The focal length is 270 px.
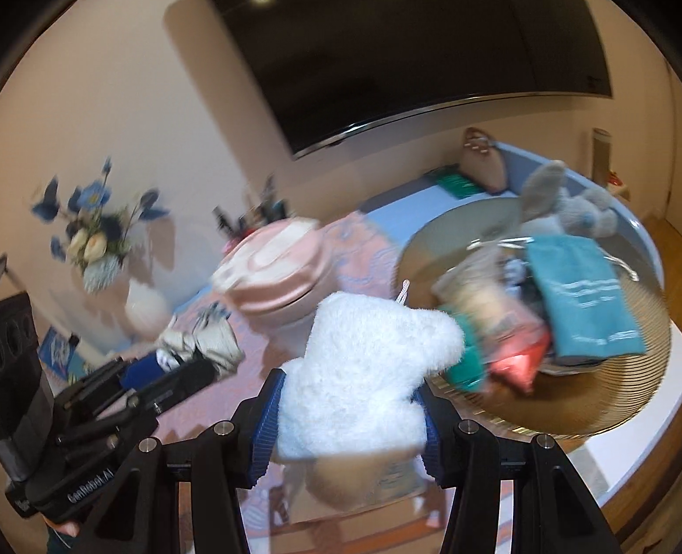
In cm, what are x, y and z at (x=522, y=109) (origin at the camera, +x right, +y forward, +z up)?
(44.0, 46.3, 43.0)

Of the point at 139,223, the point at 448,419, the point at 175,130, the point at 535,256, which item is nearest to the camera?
the point at 448,419

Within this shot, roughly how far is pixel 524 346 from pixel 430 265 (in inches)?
5.30

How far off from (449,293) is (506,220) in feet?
0.57

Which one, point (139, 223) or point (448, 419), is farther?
point (139, 223)

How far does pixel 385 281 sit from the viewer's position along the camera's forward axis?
1.083 ft

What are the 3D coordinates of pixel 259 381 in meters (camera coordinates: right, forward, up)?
(-0.095, 0.288, -0.120)

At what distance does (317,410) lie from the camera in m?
0.09

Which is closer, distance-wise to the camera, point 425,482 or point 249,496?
point 425,482

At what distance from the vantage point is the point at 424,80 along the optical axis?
32.0 cm

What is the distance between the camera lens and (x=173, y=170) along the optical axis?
39.4 centimetres

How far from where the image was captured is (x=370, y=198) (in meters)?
0.53

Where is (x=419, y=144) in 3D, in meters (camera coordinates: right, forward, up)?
(0.156, 0.487, 0.271)

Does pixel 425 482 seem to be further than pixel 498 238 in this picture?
No

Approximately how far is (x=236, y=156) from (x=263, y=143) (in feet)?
0.17

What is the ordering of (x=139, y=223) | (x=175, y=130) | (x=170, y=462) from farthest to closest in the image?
1. (x=139, y=223)
2. (x=175, y=130)
3. (x=170, y=462)

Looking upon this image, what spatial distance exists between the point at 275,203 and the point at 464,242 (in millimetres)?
219

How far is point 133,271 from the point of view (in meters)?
0.47

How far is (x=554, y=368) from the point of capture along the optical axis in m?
0.15

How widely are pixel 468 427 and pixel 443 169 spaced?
55.2 centimetres

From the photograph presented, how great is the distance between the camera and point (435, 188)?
1.571 feet

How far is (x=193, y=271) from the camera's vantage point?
1.703 feet

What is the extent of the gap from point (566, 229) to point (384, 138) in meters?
0.37
